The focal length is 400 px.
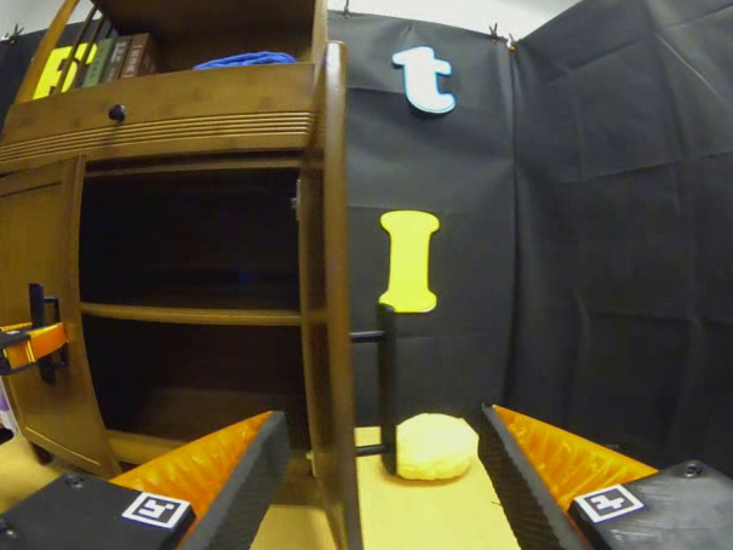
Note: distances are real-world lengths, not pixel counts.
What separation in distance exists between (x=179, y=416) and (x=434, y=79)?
48.61 inches

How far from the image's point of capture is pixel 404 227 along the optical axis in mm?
1067

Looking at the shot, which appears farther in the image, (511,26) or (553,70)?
(511,26)

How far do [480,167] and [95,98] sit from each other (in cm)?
102.4

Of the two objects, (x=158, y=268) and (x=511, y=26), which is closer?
(x=158, y=268)

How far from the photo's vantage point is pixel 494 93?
110.6 cm

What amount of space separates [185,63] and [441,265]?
0.95 meters

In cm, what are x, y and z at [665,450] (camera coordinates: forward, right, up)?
(57.2, 63.6, -45.6)

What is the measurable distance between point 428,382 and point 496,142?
868 mm

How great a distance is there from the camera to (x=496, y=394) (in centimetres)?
116.1

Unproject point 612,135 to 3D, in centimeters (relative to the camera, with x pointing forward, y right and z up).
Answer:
(73.7, 59.2, 36.6)

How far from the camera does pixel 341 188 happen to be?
19.0cm

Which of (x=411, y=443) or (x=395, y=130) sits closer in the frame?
(x=411, y=443)

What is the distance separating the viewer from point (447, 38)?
109.2cm

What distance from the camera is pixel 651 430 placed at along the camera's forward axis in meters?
0.63

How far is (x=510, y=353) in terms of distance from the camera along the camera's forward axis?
1155 millimetres

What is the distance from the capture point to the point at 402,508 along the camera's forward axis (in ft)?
1.76
